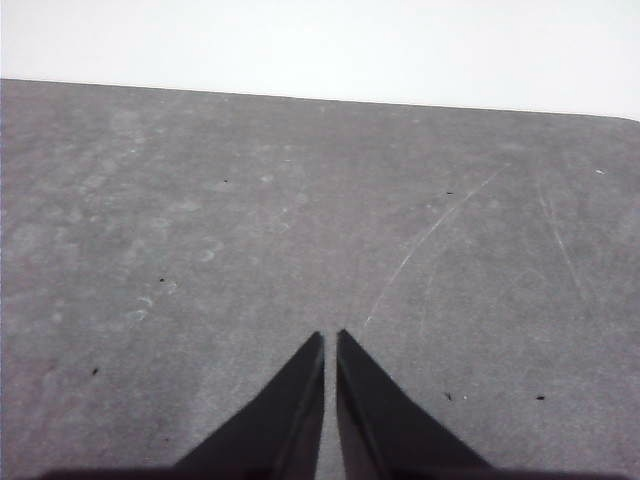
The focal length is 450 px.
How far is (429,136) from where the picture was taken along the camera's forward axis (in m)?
0.603

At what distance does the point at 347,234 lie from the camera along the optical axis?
389 millimetres

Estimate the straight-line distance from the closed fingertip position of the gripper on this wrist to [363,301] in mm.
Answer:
197

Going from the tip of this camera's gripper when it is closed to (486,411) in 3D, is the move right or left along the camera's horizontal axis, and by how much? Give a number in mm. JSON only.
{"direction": "right", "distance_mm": 87}

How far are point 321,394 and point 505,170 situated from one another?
0.484 metres

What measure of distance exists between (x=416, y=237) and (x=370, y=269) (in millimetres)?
66

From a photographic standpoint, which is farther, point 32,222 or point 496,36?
point 496,36

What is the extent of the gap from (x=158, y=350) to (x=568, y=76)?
69.8cm

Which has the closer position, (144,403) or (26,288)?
(144,403)

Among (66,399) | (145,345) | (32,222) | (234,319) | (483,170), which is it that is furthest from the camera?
(483,170)

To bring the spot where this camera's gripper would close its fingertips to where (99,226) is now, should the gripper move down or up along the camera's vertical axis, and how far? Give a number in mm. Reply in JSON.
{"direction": "up", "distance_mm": 40}

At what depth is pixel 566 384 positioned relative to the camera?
0.888 ft

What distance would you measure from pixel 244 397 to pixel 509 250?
10.12 inches

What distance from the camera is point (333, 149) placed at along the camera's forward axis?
21.38 inches

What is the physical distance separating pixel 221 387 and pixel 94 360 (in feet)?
0.247

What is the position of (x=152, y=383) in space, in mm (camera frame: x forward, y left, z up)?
(248, 96, -79)

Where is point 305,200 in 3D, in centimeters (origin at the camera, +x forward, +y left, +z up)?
(43.3, 2.2, 3.7)

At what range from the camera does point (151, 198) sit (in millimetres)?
414

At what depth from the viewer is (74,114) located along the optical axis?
1.866 feet

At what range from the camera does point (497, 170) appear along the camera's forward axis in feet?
1.730

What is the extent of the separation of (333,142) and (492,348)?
346mm

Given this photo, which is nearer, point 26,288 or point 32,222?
point 26,288

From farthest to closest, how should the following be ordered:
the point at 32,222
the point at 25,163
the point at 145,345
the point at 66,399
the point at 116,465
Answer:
the point at 25,163, the point at 32,222, the point at 145,345, the point at 66,399, the point at 116,465

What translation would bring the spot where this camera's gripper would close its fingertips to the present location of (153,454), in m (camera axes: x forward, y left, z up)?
(0.092, 0.084, -0.073)

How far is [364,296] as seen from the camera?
0.323 meters

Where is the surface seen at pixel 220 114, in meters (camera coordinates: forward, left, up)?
(0.613, 0.146, 0.168)

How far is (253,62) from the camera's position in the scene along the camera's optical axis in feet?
2.177
